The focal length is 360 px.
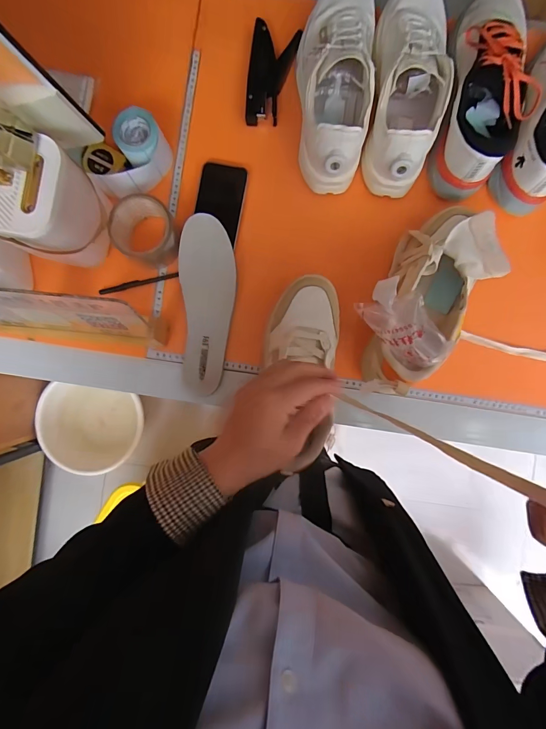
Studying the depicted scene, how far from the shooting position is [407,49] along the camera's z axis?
1.501ft

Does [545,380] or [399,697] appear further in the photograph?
[545,380]

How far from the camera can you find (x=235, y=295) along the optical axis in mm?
548

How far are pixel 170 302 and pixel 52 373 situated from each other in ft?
2.308

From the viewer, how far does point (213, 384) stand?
1.831 ft

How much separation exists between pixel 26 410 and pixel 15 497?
29.1cm

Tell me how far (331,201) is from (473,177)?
0.196 meters

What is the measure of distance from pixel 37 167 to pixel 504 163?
61.5 cm

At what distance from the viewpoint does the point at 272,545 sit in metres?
0.317

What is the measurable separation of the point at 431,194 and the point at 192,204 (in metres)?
0.369

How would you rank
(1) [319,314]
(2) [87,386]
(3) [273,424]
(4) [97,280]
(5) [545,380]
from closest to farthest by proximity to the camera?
(3) [273,424]
(1) [319,314]
(4) [97,280]
(5) [545,380]
(2) [87,386]

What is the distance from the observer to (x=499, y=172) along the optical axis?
52.6cm

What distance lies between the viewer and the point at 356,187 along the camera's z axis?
55.6 centimetres

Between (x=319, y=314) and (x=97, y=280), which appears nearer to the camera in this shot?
(x=319, y=314)

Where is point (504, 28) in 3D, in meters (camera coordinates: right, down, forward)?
(0.302, -0.437, 0.470)

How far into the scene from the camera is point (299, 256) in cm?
57.2

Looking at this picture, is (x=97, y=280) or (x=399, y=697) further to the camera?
(x=97, y=280)

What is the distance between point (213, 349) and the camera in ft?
1.821

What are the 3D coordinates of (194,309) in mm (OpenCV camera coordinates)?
(-120, -85, 554)

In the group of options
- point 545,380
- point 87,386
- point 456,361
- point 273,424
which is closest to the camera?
point 273,424

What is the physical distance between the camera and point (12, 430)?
1089mm

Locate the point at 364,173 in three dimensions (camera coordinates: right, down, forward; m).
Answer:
(0.139, -0.289, 0.545)

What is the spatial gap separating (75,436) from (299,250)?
41.72 inches
